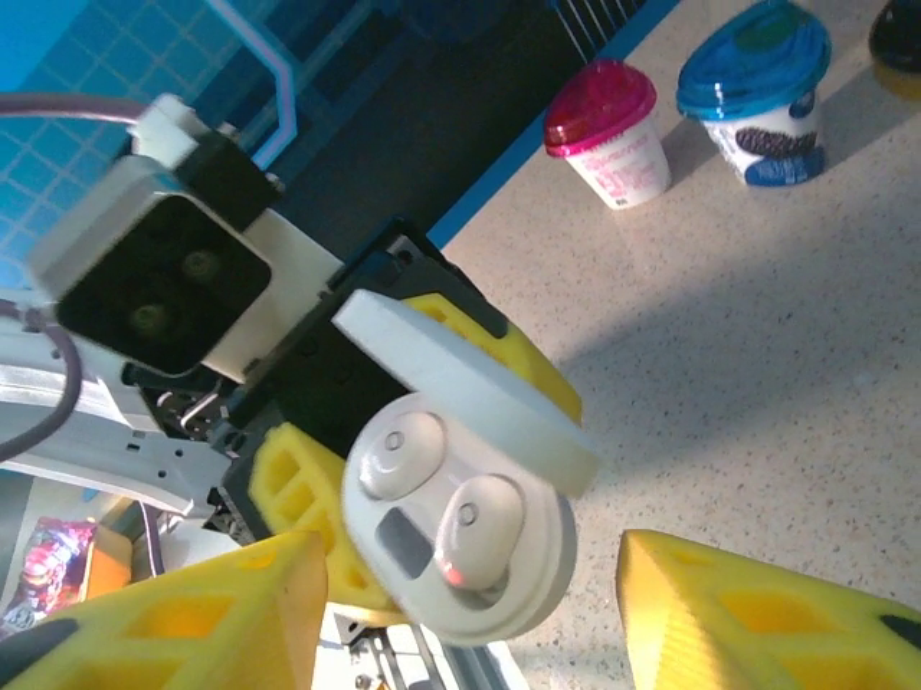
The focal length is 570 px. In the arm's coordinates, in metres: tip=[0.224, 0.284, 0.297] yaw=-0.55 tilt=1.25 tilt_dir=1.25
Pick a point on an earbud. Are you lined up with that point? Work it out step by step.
Earbud: at (481, 525)
Going straight down, the gripper lands at: (512, 582)
Error right in the picture ~ -0.002 m
Error up in the picture ~ 0.009 m
Picture right, in the arm's axes = (cos(yaw), sin(yaw)) = (cos(-0.55), sin(-0.55)) = (0.853, -0.523)
Picture up, in the arm's axes = (-sin(yaw), cos(yaw)) = (0.523, 0.853)
Move = error right * picture right + error up * picture up = -0.002 * (0.853, -0.523) + 0.009 * (0.523, 0.853) = (0.003, 0.009) m
New position = tip + move = (0.224, 0.284) + (0.003, 0.009) = (0.227, 0.293) m
Distance to move = sqrt(0.003**2 + 0.009**2) = 0.009 m
Lined up (within 0.02 m)? 0.009 < 0.02, so yes
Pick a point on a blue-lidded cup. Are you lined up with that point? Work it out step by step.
Blue-lidded cup: at (750, 82)
Going straight down, the gripper lands at: (512, 582)
Error right in the picture ~ 0.116 m
Error up in the picture ~ 0.353 m
Picture right, in the arm's axes = (cos(yaw), sin(yaw)) = (cos(-0.55), sin(-0.55)) = (0.853, -0.523)
Picture up, in the arm's axes = (-sin(yaw), cos(yaw)) = (0.523, 0.853)
Move = error right * picture right + error up * picture up = 0.116 * (0.853, -0.523) + 0.353 * (0.523, 0.853) = (0.284, 0.240) m
New position = tip + move = (0.224, 0.284) + (0.284, 0.240) = (0.508, 0.524) m
Distance to move = sqrt(0.284**2 + 0.240**2) = 0.372 m
Lined up (within 0.02 m)? 0.372 >= 0.02, so no
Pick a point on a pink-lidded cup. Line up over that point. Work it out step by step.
Pink-lidded cup: at (599, 125)
Going straight down, the gripper lands at: (512, 582)
Error right in the picture ~ 0.014 m
Error up in the picture ~ 0.406 m
Picture right, in the arm's axes = (cos(yaw), sin(yaw)) = (cos(-0.55), sin(-0.55)) = (0.853, -0.523)
Picture up, in the arm's axes = (-sin(yaw), cos(yaw)) = (0.523, 0.853)
Move = error right * picture right + error up * picture up = 0.014 * (0.853, -0.523) + 0.406 * (0.523, 0.853) = (0.224, 0.339) m
New position = tip + move = (0.224, 0.284) + (0.224, 0.339) = (0.448, 0.623) m
Distance to move = sqrt(0.224**2 + 0.339**2) = 0.406 m
Lined up before moving (within 0.02 m)? 0.406 >= 0.02, so no
